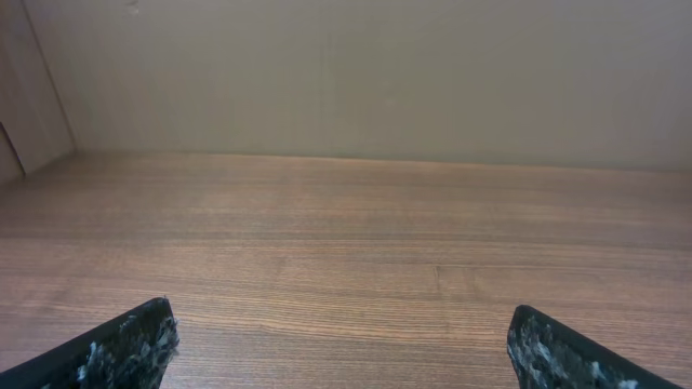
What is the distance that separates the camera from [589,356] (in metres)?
0.067

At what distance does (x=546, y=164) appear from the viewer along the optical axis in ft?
2.035

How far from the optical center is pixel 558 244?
0.415 metres

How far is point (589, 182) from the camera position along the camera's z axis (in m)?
0.560

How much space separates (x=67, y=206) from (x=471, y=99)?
626 mm

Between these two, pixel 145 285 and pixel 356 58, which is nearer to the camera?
pixel 145 285

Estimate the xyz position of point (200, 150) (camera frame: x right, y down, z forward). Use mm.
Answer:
(-274, -84, 657)

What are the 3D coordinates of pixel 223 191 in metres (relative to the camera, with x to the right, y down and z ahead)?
(-0.182, -0.006, 0.518)

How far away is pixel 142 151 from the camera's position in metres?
0.653

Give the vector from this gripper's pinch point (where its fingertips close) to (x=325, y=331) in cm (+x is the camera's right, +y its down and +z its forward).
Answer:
(-1.7, 8.4, 20.8)

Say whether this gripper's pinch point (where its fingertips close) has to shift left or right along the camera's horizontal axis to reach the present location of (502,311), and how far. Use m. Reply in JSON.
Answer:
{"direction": "right", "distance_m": 0.145}

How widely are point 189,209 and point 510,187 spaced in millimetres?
474

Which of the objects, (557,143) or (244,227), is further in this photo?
(557,143)

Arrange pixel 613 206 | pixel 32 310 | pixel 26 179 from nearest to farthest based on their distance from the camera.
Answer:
pixel 32 310 → pixel 613 206 → pixel 26 179

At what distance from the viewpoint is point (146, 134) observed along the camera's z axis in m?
0.650

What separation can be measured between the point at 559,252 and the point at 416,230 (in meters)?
0.164

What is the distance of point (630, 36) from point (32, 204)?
899 mm

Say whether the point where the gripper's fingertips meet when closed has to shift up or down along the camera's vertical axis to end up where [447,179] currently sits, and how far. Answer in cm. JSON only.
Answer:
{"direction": "up", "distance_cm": 5.9}

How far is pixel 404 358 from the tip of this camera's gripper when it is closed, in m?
0.215

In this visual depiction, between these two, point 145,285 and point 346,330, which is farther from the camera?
point 145,285

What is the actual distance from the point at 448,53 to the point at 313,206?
323mm

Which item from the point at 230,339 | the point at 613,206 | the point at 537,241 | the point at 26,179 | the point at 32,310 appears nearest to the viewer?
the point at 230,339

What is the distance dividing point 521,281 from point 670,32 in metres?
0.472

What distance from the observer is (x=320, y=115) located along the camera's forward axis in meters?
0.612

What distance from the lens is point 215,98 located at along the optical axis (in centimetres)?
61.0

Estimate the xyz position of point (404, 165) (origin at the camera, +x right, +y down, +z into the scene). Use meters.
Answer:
(0.101, -0.051, 0.606)

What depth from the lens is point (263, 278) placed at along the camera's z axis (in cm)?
35.9
